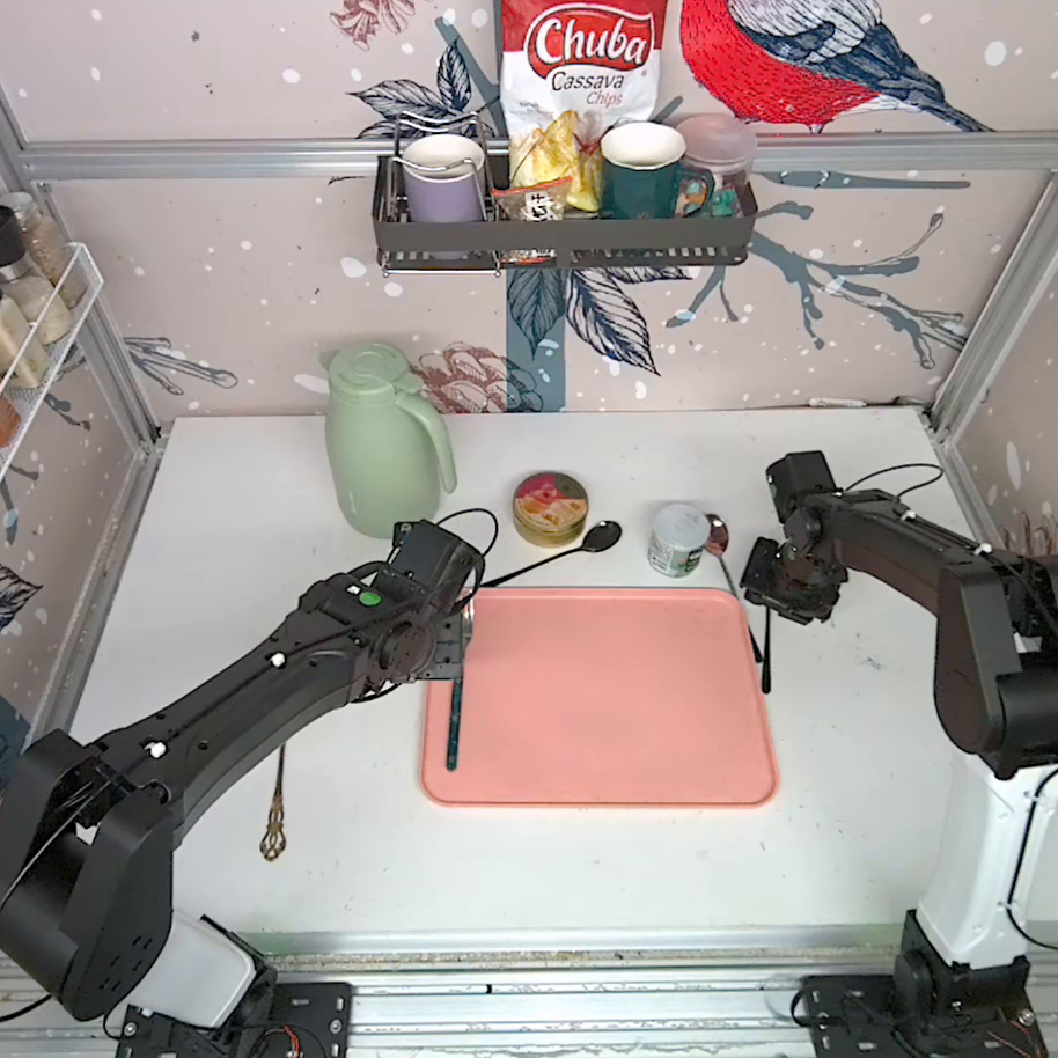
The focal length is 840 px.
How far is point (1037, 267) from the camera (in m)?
1.044
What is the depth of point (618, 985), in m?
0.778
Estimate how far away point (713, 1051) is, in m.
0.734
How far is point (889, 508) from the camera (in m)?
0.741
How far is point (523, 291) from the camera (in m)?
1.143
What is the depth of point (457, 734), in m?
0.919
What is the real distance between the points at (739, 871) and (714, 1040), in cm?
15.3
